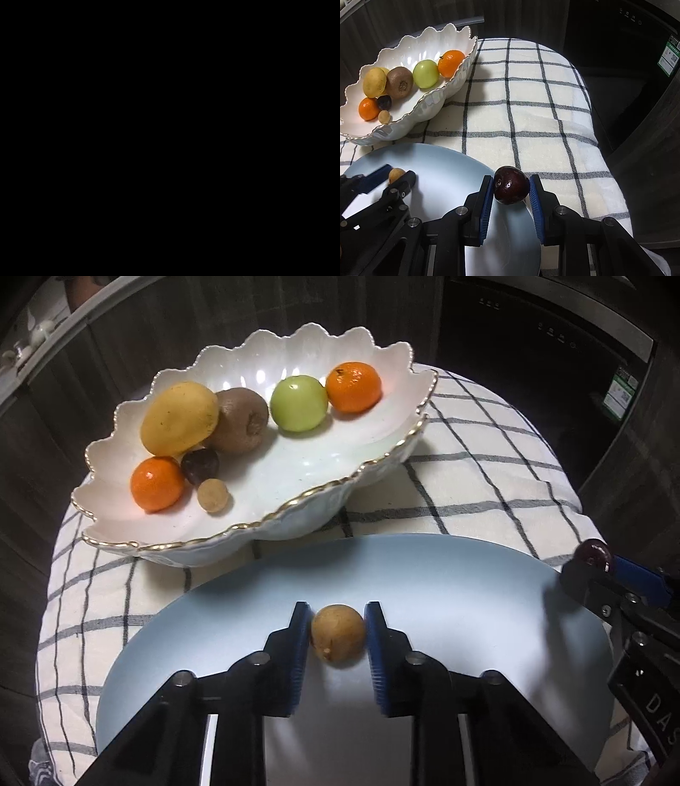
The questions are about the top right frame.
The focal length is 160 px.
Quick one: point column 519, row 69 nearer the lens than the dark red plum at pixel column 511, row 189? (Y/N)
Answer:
N
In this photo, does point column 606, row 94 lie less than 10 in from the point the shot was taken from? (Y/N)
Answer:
N
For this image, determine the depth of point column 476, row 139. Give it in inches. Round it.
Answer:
about 8 in
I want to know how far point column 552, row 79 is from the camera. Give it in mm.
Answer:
about 250 mm
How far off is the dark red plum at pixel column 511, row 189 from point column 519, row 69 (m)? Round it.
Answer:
about 0.22 m
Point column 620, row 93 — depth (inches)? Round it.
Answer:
about 28 in
